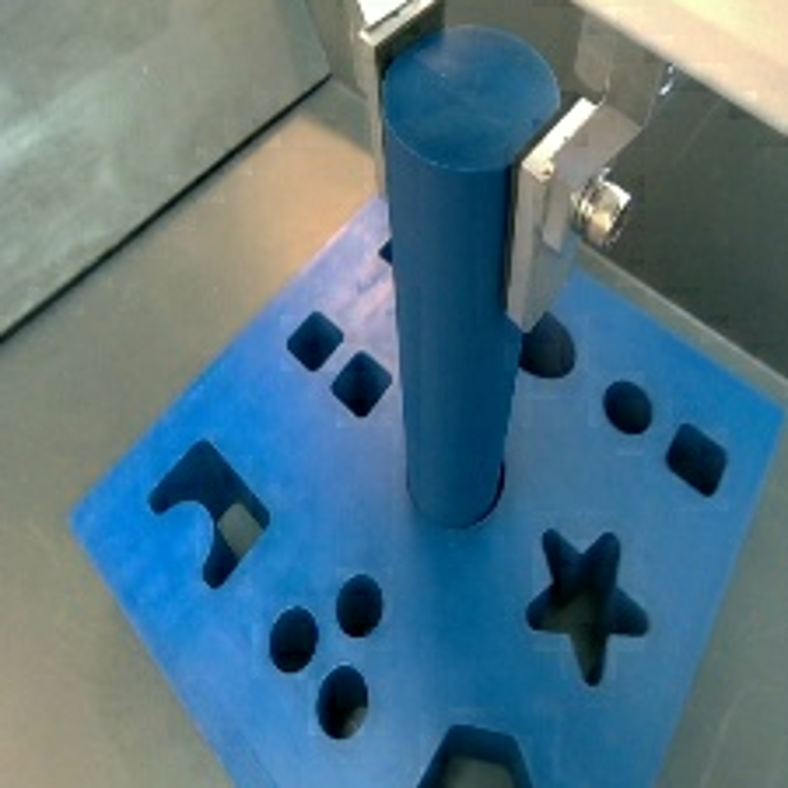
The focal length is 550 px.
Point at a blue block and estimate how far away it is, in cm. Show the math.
Pixel: (418, 625)
Opposite edges: (144, 434), (704, 637)
Apparent size = √((704 − 144)² + (637 − 434)²) = 596 px
True size ≈ 24.1 cm
Distance from the camera = focal length × true size / apparent size = 550 × 24.1 / 596 = 22.2 cm
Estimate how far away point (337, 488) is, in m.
0.23
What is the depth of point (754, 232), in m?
0.29
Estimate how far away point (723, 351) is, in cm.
31.9
